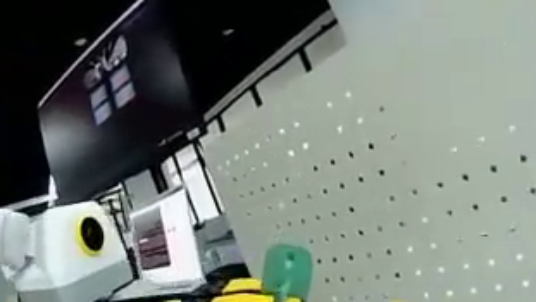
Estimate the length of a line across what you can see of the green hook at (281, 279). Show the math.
Actual size ≈ 2.5 cm
Edge pixels: (262, 279), (311, 279)
Size in pixels = 311 − 262 = 49 px
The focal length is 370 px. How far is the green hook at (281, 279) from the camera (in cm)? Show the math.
Distance from the camera = focal length × actual size / size in pixels = 370 × 2.5 / 49 = 18.9 cm
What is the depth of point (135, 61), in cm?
76.1
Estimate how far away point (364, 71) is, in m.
0.313
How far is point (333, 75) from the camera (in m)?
0.340
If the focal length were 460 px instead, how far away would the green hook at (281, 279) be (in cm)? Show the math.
Distance from the camera = focal length × actual size / size in pixels = 460 × 2.5 / 49 = 23.5 cm
